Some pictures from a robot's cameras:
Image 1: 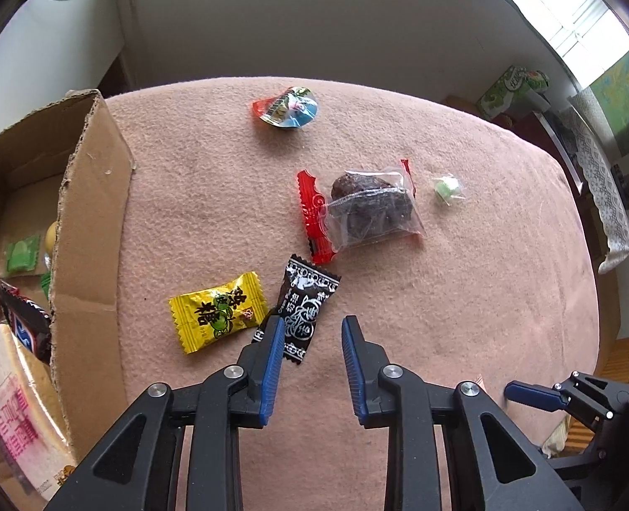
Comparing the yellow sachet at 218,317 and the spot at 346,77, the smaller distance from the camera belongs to the yellow sachet at 218,317.
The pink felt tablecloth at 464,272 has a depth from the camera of 167mm.
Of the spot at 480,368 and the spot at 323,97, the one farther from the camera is the spot at 323,97.
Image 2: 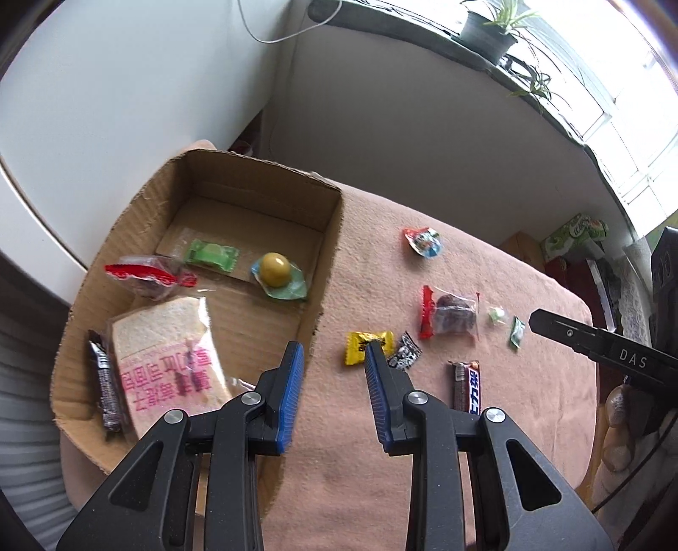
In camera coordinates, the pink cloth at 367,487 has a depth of 171mm.
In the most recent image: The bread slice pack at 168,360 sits 143mm from the camera.
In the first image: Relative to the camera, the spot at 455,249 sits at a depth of 171mm.
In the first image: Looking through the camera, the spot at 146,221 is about 126mm away.
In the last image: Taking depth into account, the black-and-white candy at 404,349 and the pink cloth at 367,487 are 131mm apart.
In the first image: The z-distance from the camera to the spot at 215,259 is 130mm.
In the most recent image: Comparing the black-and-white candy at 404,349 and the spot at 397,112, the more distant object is the spot at 397,112.
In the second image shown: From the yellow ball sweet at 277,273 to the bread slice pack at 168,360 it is 110mm.
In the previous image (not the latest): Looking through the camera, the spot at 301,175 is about 143mm away.
